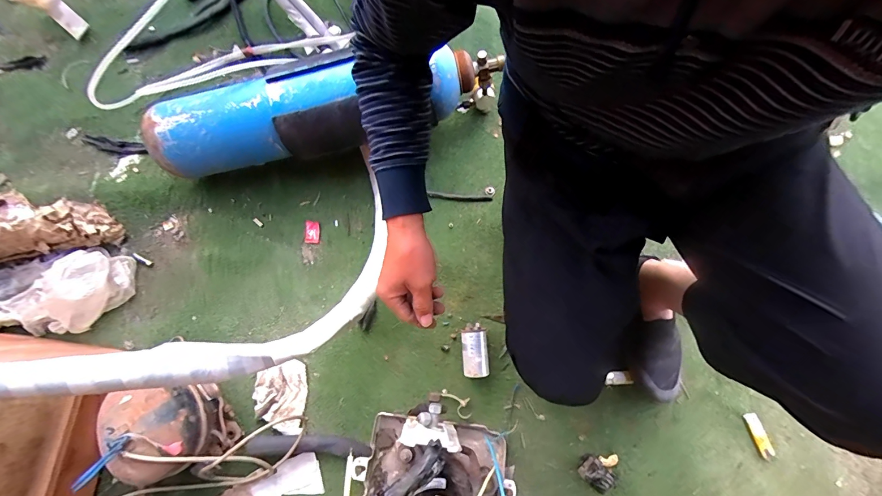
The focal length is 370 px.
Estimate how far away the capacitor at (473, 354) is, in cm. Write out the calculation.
Opposite edges: (475, 324), (480, 378)
Real size ≈ 10.9 cm
Size in the image = √((480 - 475)² + (378 - 324)²) = 54 px
Depth = focal length · real size / size in the image = 370 · 10.9 / 54 = 74.7 cm
